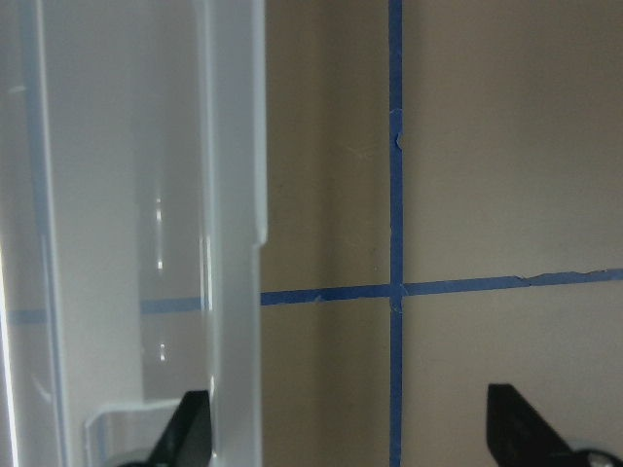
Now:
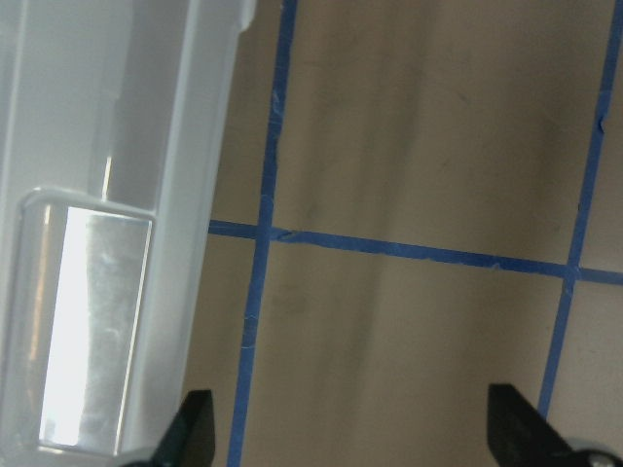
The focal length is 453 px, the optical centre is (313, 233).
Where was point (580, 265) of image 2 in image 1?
[404, 281]
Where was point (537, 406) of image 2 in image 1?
[390, 421]
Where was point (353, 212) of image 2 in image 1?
[159, 274]
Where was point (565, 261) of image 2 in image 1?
[387, 280]
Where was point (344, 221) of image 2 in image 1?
[151, 284]
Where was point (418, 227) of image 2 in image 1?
[229, 276]
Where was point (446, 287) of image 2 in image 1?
[272, 328]
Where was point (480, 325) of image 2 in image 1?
[315, 357]
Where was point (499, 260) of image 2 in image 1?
[321, 292]
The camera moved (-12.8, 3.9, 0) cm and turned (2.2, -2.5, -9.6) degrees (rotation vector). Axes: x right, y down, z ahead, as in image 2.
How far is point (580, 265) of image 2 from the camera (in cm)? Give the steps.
In image 1: (404, 281)
Lens distortion: small
Corrected for the turn = (404, 281) rotated by (-2.2, 2.5, 9.6) degrees = (414, 316)
Parallax in x = 414 - 580 = -166 px
Pixels from centre = 414 - 313 = 101 px
Depth = (focal length × move right - pixels from centre × move ahead) / parallax = (453 × (-12.8) - 101 × 0) / (-166) = (-5798.4 - 0) / (-166) = -5798.4 / (-166) = 34.9 cm
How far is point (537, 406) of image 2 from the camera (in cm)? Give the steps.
In image 1: (390, 421)
Lens distortion: small
Corrected for the turn = (390, 421) rotated by (-2.2, 2.5, 9.6) degrees = (377, 455)
Parallax in x = 377 - 537 = -160 px
Pixels from centre = 377 - 313 = 64 px
Depth = (focal length × move right - pixels from centre × move ahead) / parallax = (453 × (-12.8) - 64 × 0) / (-160) = (-5798.4 - 0) / (-160) = -5798.4 / (-160) = 36.2 cm
